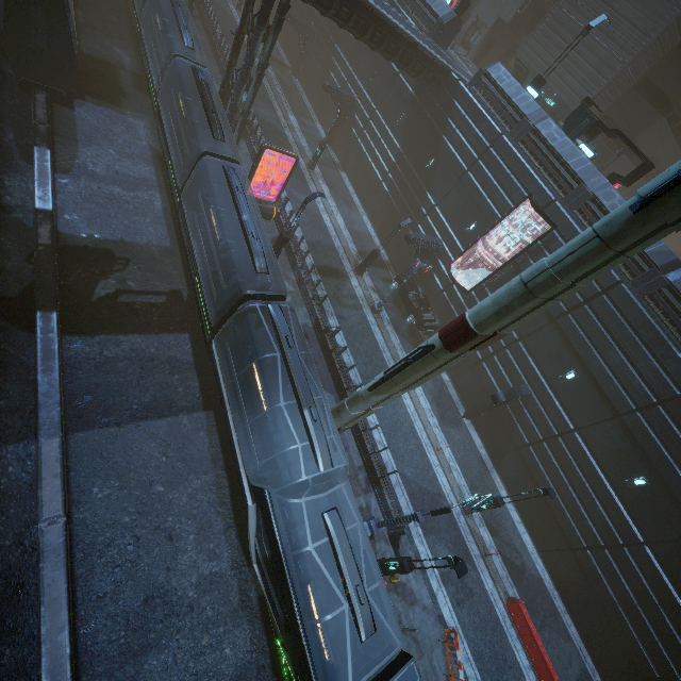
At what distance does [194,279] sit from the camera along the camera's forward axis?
16.6 meters

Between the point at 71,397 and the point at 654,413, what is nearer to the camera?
the point at 71,397

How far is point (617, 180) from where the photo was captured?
789 inches

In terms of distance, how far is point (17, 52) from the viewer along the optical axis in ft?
57.7

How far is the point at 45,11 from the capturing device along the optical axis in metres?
16.7

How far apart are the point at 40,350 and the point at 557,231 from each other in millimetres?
26005

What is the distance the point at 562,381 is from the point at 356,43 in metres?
35.0

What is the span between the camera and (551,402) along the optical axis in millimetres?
20344

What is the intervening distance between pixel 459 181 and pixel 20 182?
25795mm

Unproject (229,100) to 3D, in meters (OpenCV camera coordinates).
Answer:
(-7.94, -17.14, 24.33)

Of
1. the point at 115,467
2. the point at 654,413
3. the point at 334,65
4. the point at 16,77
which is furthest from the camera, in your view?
the point at 334,65

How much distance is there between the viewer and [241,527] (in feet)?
46.6

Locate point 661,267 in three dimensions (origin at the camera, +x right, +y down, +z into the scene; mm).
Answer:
(15914, -3616, 16891)

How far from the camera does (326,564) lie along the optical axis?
11578 millimetres

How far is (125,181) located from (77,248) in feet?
20.1

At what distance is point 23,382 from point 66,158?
13.6 metres

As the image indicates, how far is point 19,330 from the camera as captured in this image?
13.3 m

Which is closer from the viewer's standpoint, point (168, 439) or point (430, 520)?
point (168, 439)

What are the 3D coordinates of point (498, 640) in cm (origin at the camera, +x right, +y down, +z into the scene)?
(778, 1475, 1677)

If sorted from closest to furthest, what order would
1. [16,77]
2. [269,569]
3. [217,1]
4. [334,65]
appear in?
[269,569] → [16,77] → [334,65] → [217,1]

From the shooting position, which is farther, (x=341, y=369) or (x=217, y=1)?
(x=217, y=1)

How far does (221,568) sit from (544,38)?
45.0m

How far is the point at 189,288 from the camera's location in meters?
18.8
